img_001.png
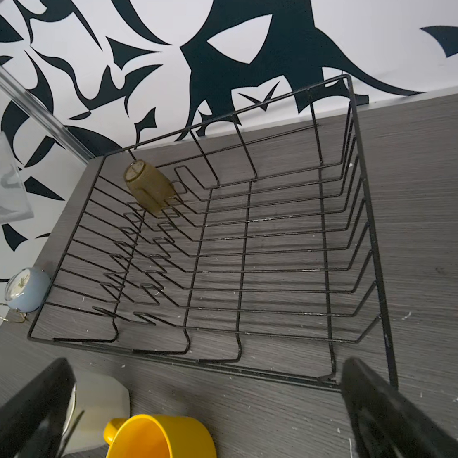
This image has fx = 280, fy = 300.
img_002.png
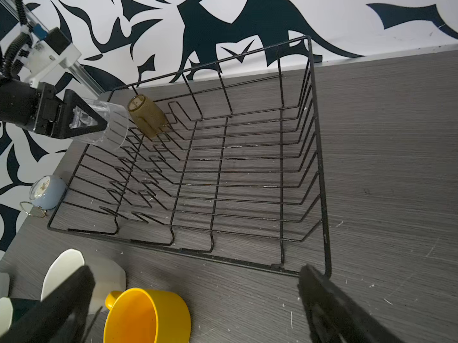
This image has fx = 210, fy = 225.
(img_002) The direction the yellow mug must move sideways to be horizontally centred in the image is right.
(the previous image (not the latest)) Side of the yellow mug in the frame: left.
